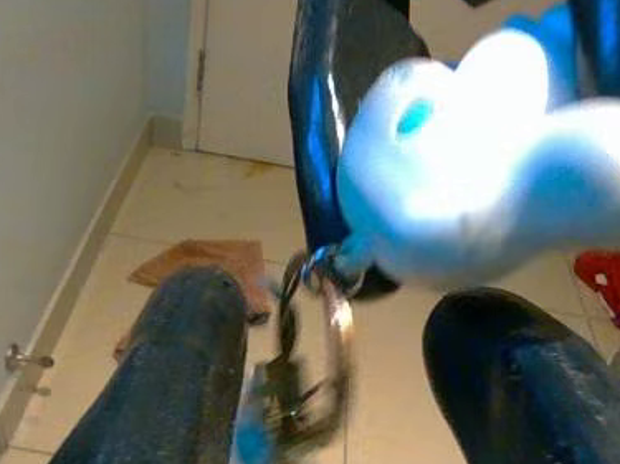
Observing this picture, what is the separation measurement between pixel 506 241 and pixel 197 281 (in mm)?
40

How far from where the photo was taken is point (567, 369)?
69 millimetres

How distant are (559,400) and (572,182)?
0.080 ft

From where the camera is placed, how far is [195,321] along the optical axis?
0.08 m

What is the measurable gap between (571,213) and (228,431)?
1.80 inches

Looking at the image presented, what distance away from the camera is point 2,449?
0.98 meters

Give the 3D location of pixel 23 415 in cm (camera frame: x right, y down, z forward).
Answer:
(-45.4, 29.1, 103.0)

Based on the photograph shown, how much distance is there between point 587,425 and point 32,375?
3.661ft

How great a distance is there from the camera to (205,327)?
76mm

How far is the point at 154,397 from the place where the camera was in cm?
6.4

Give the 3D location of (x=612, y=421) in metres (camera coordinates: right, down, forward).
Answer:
(0.029, 0.018, 0.063)

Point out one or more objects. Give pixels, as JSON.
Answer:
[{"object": "ring", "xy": [314, 342]}]

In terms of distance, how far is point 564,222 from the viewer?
0.08m

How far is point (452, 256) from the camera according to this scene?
83 millimetres

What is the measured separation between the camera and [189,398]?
0.07 meters
